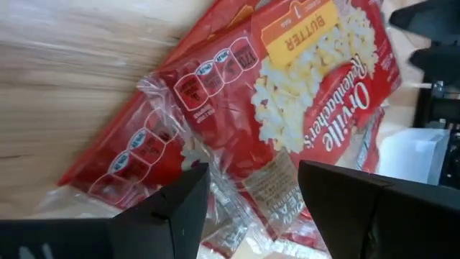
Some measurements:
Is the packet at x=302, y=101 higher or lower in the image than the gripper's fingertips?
The packet at x=302, y=101 is higher in the image.
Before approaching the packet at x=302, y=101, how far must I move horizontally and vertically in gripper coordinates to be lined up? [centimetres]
Move 2.9 cm to the right and 2.7 cm up.
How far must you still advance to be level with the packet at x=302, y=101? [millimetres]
31 mm.
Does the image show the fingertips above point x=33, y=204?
Yes.
